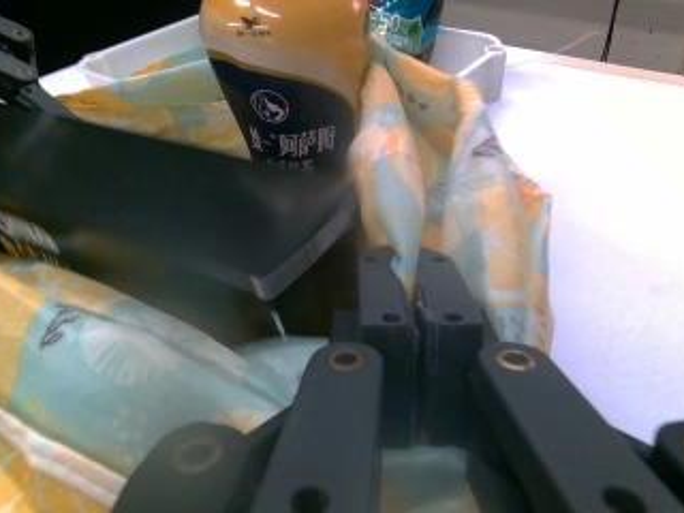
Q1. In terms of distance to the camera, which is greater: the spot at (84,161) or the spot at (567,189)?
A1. the spot at (567,189)

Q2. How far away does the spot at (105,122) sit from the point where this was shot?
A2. 0.219 m

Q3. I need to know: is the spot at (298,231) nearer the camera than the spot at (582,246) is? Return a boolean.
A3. true

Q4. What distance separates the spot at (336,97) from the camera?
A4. 0.161 m

